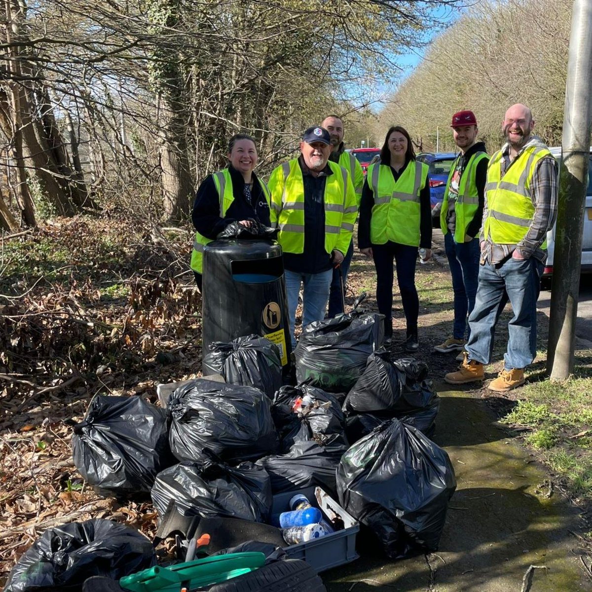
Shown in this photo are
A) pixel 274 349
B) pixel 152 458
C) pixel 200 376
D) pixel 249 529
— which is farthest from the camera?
pixel 200 376

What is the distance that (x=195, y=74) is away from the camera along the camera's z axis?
7.85m

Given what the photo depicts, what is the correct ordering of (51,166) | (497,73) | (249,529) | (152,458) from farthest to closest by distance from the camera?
(497,73)
(51,166)
(152,458)
(249,529)

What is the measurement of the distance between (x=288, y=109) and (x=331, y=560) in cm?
962

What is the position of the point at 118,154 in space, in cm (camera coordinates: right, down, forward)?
(-166, -133, 549)

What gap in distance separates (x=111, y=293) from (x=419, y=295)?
377 centimetres

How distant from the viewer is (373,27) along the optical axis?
10.0 m

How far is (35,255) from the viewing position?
942 cm

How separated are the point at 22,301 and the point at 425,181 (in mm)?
3392

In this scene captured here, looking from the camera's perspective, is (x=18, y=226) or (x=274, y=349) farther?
(x=18, y=226)

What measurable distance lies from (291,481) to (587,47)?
3.25 meters

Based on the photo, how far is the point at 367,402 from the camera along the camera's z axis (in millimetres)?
3309

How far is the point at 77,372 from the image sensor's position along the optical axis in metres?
4.34

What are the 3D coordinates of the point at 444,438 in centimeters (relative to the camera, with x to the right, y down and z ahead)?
(90, 86, 353)

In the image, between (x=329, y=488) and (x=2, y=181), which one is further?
(x=2, y=181)

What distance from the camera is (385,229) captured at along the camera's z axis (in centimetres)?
479

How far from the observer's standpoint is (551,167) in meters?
3.68

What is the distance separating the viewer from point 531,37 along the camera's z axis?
21.3m

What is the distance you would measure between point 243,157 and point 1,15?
3.51 metres

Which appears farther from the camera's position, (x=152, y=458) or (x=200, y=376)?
(x=200, y=376)

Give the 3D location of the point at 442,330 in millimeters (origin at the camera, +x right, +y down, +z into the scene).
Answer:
(1403, 329, 5609)

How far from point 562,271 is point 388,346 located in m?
1.59

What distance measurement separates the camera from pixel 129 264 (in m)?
8.12
